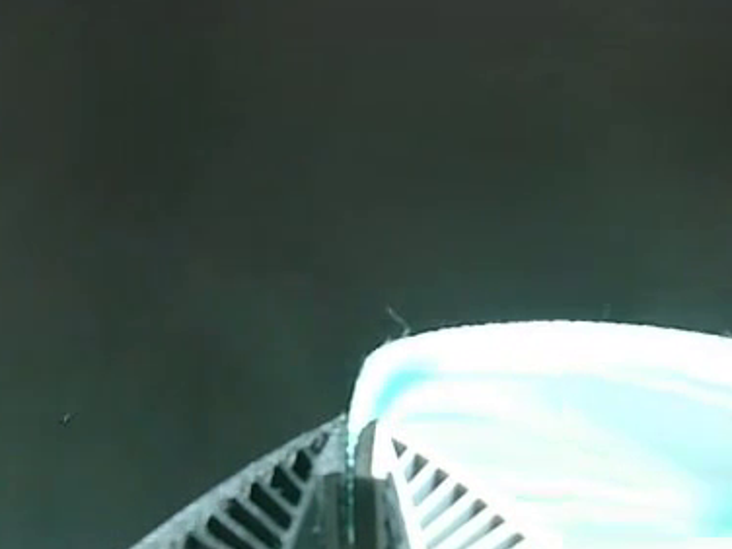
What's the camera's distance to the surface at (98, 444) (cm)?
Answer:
31.7 cm
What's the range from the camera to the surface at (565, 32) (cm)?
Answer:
32.0 cm
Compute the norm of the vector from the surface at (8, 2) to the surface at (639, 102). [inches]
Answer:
9.4 in
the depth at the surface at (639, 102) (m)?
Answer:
0.312 m
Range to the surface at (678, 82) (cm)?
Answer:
31.2 cm
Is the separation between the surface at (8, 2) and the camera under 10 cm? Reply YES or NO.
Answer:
NO
